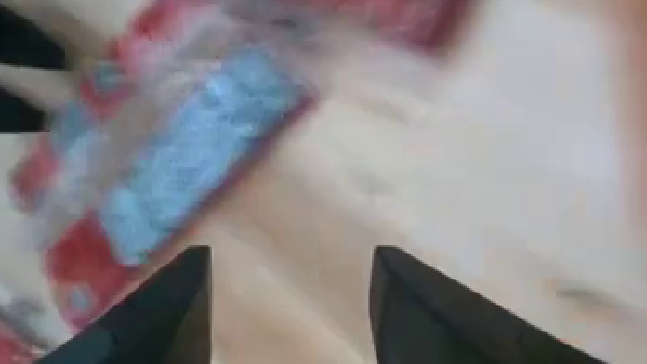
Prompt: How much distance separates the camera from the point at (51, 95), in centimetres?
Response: 32.9 centimetres.

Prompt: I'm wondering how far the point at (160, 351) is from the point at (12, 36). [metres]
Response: 0.288 metres.

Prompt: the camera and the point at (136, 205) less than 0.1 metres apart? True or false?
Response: False.

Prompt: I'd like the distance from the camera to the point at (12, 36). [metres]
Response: 0.295 metres.

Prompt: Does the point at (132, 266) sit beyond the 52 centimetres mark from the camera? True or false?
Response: False.

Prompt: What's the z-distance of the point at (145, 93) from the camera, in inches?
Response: 11.3 inches.

